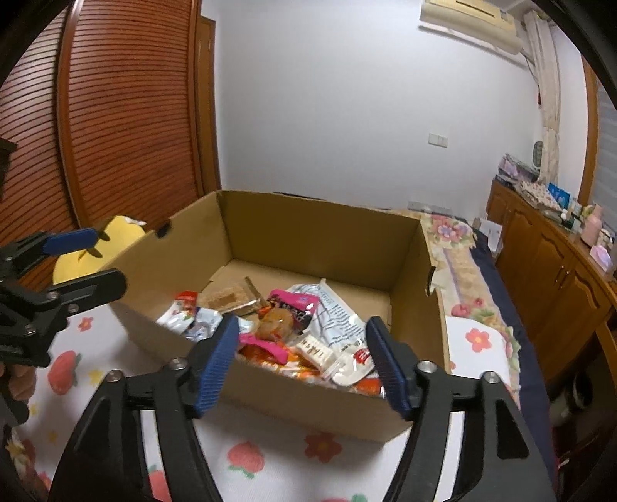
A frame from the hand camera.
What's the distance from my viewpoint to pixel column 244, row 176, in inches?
The camera is 84.4 in from pixel column 244, row 176.

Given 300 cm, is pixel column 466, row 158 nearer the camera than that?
yes

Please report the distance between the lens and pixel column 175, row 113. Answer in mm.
About 833 mm from the camera.

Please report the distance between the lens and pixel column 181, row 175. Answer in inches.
I'd say 39.1 in.

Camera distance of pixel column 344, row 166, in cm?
Approximately 185.6 cm.

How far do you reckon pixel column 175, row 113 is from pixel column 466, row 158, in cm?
Roughly 203.5 cm in a straight line.

